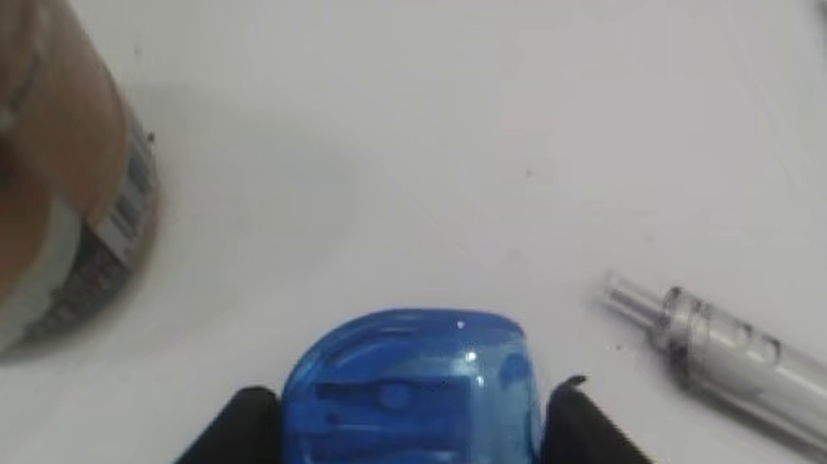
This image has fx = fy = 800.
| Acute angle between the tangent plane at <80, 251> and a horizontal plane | 90° |
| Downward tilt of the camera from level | 68° |
